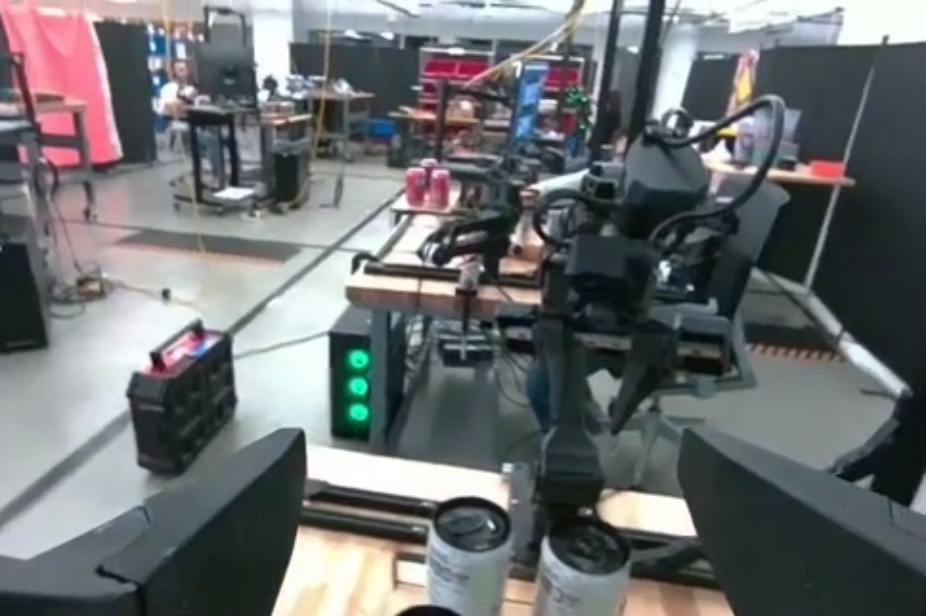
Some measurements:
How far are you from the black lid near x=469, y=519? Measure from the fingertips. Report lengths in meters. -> 0.326 m from the fingertips.
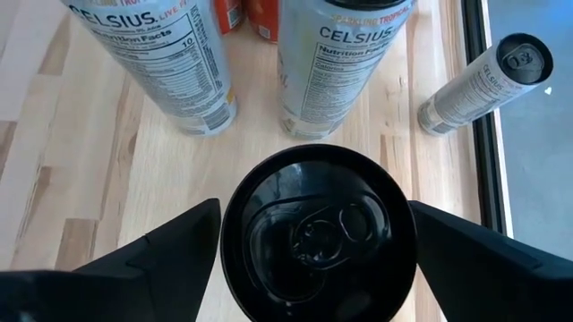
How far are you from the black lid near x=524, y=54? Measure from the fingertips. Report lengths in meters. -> 0.293 m from the fingertips.
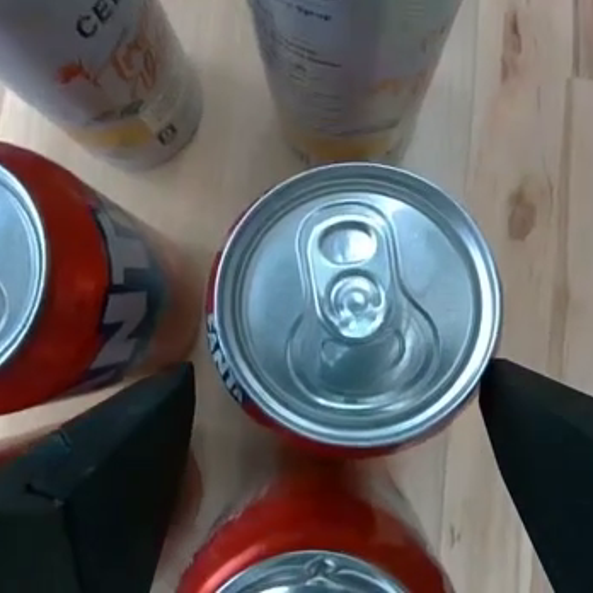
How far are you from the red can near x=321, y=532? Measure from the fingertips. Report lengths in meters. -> 0.028 m from the fingertips.
